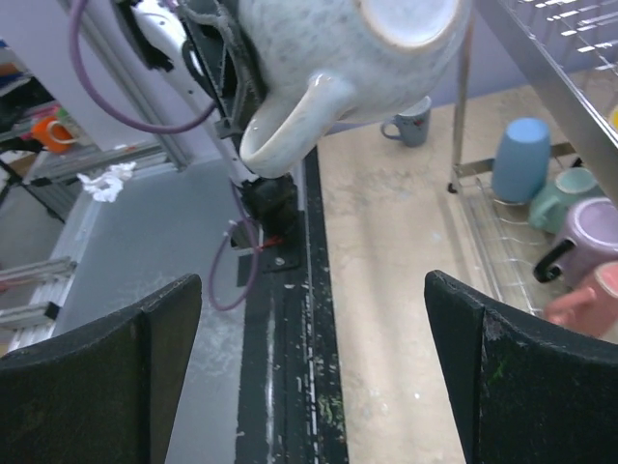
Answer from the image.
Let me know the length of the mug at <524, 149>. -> About 12.3 cm.
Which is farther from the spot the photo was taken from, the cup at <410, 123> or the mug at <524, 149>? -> The cup.
